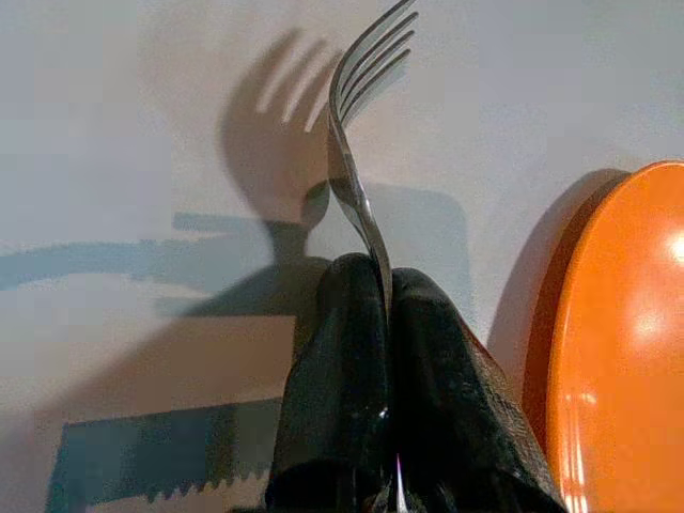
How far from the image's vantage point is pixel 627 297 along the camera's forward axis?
14.6 centimetres

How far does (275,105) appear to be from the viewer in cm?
10.2

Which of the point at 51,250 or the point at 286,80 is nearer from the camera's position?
the point at 51,250

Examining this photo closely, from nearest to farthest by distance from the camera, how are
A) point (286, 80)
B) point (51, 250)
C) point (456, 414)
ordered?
point (456, 414) → point (51, 250) → point (286, 80)

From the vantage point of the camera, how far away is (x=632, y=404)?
0.437ft

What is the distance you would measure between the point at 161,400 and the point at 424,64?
109mm

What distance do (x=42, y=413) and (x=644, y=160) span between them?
20.2 centimetres

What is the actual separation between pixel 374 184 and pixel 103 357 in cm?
7.2

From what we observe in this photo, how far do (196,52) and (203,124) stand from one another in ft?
0.055

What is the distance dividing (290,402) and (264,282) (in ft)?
0.121

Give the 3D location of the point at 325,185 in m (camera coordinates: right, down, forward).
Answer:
(-0.004, -0.016, 0.105)

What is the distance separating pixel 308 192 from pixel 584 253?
0.304 feet

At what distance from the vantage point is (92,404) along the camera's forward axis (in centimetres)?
7.7

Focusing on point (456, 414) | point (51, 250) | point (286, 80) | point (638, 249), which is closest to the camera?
point (456, 414)

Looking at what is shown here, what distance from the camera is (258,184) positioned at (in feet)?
0.322

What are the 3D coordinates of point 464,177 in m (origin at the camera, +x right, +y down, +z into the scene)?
(0.035, -0.021, 0.126)

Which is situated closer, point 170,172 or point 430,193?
point 170,172

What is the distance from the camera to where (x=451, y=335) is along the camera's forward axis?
0.224 ft

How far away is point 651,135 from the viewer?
0.172 m

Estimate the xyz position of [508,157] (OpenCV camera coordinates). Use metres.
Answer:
(0.052, -0.029, 0.135)

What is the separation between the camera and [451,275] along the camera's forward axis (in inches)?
4.67

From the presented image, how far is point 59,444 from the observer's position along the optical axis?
0.074m
